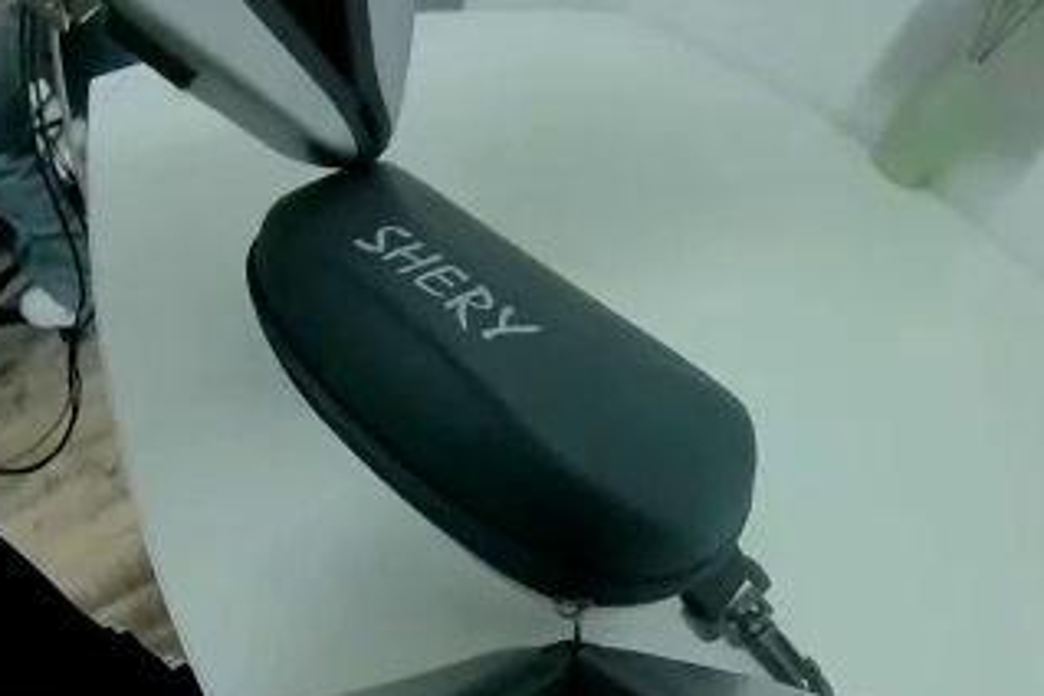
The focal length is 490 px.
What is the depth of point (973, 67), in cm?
28.9
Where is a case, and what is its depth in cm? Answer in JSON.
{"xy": [507, 405], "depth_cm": 11.7}
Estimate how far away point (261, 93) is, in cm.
9.5
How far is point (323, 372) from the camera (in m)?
0.13
